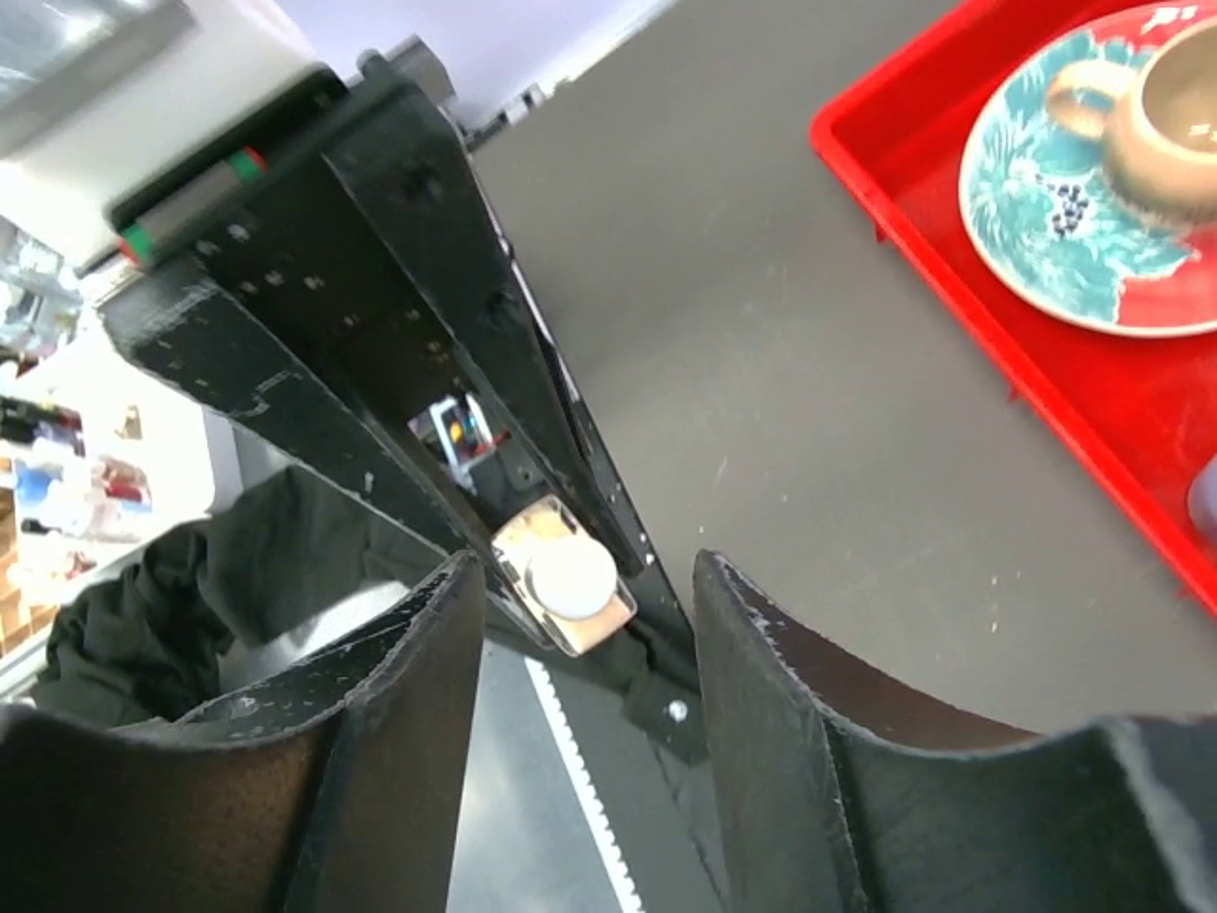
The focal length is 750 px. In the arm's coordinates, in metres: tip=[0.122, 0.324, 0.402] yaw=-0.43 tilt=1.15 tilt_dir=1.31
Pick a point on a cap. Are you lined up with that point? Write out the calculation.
Cap: at (573, 577)
Going straight down, the gripper lands at: (623, 573)
Offset right in the picture ≈ -0.010 m
Offset up in the picture ≈ -0.001 m
Picture right, in the arm's axes = (cos(yaw), sin(yaw)) = (cos(-0.43), sin(-0.43)) = (0.909, -0.417)
Picture up, in the arm's axes = (-sin(yaw), cos(yaw)) = (0.417, 0.909)
Move = offset right · picture right + offset up · picture up = -0.010 · (0.909, -0.417) + (-0.001) · (0.417, 0.909) = (-0.010, 0.003) m
Goal = tip + move = (0.122, 0.324) + (-0.010, 0.003) = (0.112, 0.327) m
Length of the move = √((-0.010)² + 0.003²) = 0.010 m
Lined up (within 0.02 m)? 0.010 < 0.02, so yes
